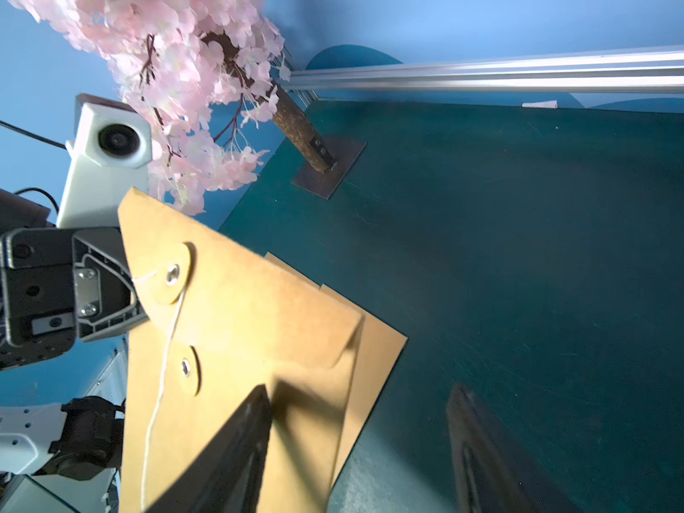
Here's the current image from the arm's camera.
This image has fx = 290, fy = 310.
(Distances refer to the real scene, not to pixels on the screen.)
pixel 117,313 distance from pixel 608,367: 40 cm
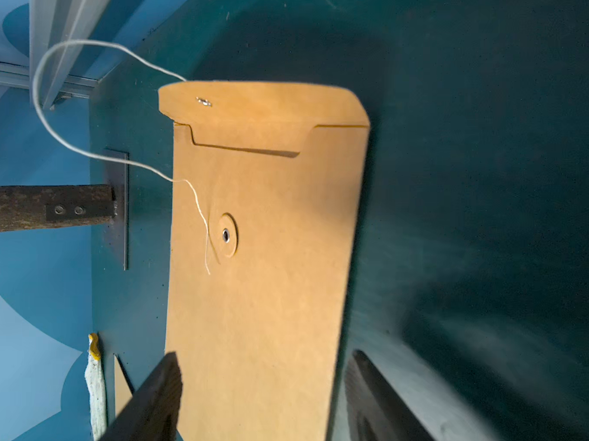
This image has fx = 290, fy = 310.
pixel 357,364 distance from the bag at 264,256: 7 cm
